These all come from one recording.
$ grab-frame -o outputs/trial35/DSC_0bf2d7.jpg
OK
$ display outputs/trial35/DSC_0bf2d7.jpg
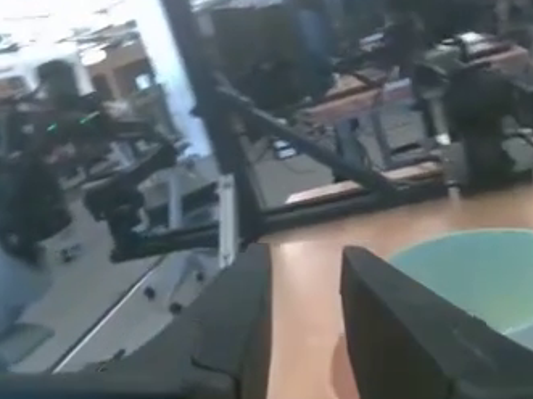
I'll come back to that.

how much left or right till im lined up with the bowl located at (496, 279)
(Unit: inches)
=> right by 6.7
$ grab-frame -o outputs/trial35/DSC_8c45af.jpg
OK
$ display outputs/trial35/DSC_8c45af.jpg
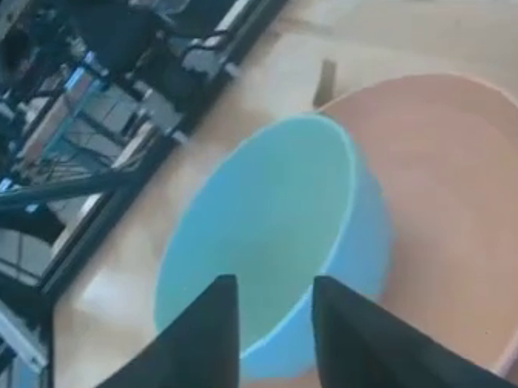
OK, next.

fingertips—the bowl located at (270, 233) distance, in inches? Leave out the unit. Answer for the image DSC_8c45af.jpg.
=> 7.8
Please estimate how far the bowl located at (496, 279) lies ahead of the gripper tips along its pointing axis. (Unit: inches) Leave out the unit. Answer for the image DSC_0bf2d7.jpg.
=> 9.8
